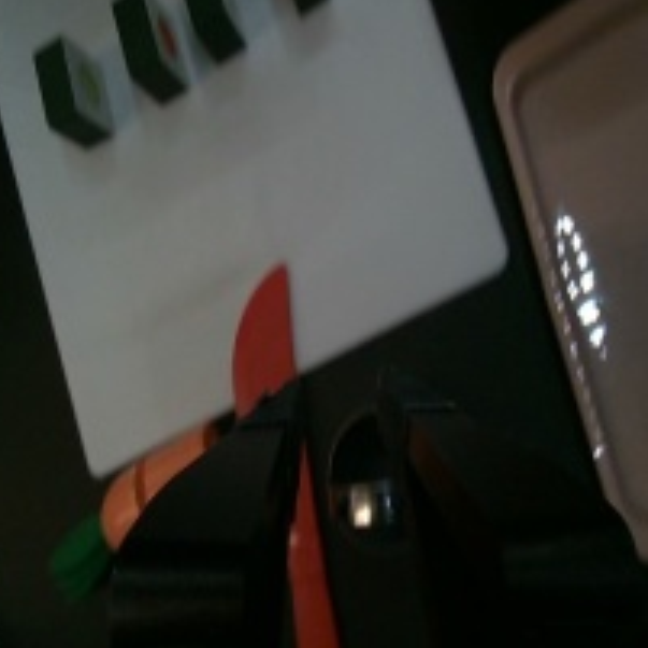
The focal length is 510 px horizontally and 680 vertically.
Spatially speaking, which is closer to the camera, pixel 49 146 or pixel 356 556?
pixel 356 556

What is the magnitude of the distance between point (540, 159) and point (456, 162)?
4.4 cm

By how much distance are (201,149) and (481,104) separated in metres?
0.165

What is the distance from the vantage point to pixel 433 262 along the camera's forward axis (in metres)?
0.282

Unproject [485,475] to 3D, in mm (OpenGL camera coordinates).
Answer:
(28, -20, -87)

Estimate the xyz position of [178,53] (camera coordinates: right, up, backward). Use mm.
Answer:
(-89, 125, -310)

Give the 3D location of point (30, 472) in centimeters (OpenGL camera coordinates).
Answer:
(-19.7, -7.5, -33.1)

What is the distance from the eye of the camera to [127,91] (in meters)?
0.321

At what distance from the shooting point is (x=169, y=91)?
307 mm

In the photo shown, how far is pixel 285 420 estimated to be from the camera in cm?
11.5

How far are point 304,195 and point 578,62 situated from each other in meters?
0.156

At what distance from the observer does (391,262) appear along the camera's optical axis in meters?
0.287

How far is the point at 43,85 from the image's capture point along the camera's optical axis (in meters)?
0.292

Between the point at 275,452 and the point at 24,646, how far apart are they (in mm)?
332

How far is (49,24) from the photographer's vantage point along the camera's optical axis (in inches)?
13.09

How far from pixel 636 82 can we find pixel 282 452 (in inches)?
10.21

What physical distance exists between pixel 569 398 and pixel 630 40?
0.143 meters

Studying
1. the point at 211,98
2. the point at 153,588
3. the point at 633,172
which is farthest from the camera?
the point at 211,98

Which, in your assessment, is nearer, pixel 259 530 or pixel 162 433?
pixel 259 530

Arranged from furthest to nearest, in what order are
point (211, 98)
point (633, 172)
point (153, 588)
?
point (211, 98)
point (633, 172)
point (153, 588)

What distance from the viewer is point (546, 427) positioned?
0.884 ft

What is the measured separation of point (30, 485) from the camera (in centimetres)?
33.1

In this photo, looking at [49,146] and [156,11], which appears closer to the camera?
[156,11]
